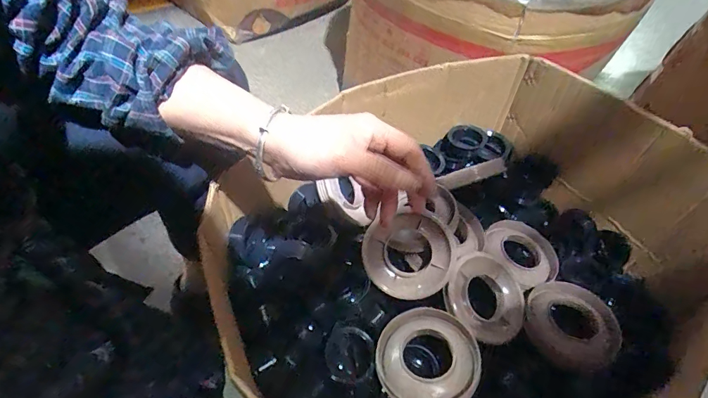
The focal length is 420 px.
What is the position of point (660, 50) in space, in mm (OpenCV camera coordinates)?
(1111, -540, 1506)

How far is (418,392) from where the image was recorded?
1.609 feet

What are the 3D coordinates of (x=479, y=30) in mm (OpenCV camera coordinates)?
(225, -302, 743)

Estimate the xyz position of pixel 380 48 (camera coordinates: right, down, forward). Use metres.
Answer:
(0.058, -0.333, 0.916)

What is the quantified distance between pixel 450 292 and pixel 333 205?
8.00 inches

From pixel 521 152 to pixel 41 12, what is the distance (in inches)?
29.88

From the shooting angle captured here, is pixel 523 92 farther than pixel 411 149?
Yes

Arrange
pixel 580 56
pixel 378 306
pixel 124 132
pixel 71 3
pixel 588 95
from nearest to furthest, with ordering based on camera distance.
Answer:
1. pixel 71 3
2. pixel 124 132
3. pixel 378 306
4. pixel 588 95
5. pixel 580 56

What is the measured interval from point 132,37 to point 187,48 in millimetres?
47

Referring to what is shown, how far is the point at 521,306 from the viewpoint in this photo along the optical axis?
58.8cm

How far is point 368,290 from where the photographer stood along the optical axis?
580 mm

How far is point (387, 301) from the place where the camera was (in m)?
0.573

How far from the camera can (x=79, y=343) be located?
383 millimetres

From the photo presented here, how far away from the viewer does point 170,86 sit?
33.9cm

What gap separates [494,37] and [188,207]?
1.930 feet

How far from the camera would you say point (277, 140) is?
329 mm

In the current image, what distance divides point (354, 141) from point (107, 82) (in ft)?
0.673

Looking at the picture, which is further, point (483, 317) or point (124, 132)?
point (483, 317)

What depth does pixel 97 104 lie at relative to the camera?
34.8 centimetres

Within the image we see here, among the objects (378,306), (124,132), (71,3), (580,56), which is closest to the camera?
(71,3)

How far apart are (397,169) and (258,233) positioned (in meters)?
0.307

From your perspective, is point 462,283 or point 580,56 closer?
point 462,283

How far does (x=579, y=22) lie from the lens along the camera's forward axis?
27.40 inches
